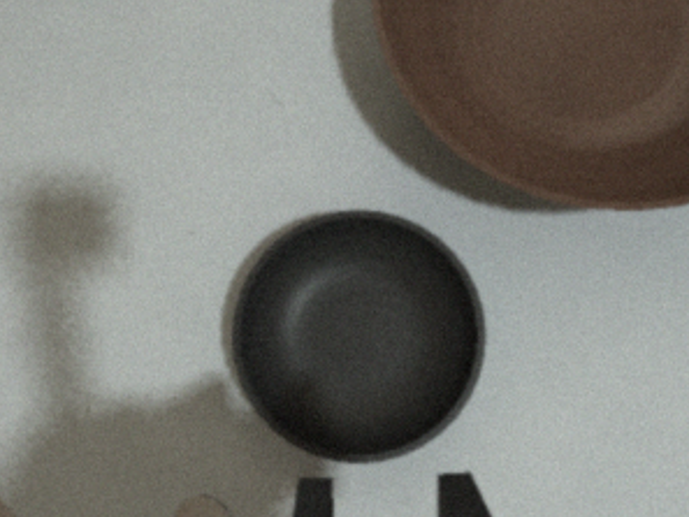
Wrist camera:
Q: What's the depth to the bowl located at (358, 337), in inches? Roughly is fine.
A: 11 inches
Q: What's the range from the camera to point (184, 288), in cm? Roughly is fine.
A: 29 centimeters
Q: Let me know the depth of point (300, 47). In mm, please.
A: 311 millimeters
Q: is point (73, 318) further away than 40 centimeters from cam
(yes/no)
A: no
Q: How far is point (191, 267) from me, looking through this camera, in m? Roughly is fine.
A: 0.29 meters
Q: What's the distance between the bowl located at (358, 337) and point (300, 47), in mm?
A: 131 millimeters
